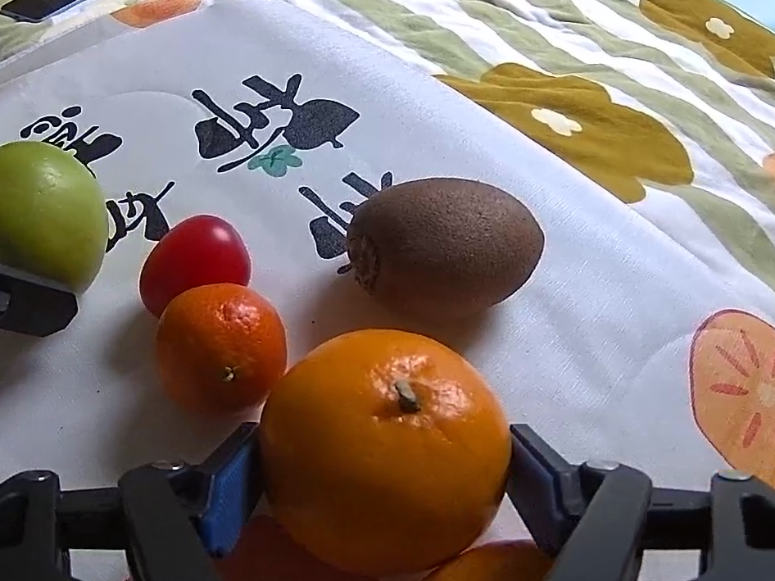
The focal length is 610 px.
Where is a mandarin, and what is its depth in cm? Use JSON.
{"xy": [382, 437], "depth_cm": 11.1}
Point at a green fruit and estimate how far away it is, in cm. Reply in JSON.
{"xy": [33, 211], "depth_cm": 14.9}
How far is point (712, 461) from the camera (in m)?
0.182
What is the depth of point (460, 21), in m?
0.719
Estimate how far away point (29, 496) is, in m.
0.078
